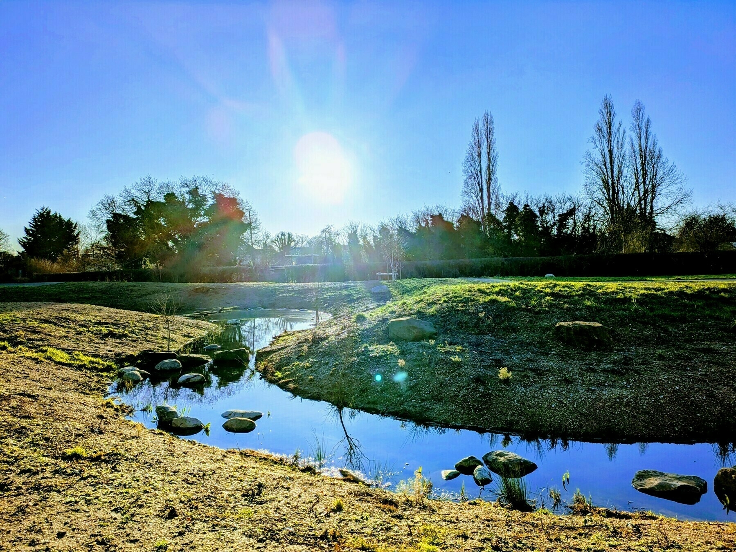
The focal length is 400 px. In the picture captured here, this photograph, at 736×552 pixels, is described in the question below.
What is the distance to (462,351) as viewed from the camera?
900 cm

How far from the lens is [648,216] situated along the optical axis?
1272 inches

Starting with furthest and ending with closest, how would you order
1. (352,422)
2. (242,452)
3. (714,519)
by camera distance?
(352,422), (242,452), (714,519)

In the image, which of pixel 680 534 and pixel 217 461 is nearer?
pixel 680 534

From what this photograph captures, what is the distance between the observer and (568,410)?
6.72m

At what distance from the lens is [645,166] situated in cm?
3359

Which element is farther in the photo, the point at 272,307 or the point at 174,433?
the point at 272,307

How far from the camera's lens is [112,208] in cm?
3944

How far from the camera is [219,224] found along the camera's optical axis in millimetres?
38375

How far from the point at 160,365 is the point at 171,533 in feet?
25.8

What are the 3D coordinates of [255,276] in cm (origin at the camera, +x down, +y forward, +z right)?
(3, 3231, -906)

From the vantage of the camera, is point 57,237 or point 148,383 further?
point 57,237

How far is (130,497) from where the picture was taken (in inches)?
145

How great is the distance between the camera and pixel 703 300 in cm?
1029

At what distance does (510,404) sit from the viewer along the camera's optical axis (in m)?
7.00

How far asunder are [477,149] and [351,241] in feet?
51.3

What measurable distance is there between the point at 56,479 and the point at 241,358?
25.7ft

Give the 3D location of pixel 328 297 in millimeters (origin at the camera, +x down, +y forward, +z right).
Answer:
(1188, 22484, -2217)

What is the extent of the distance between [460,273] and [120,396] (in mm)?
22329

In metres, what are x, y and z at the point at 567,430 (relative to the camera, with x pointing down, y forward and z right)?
(2.43, 6.32, 3.13)

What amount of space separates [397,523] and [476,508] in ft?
3.16

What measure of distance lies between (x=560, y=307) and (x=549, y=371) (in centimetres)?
323

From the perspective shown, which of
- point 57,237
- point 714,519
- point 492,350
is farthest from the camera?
point 57,237
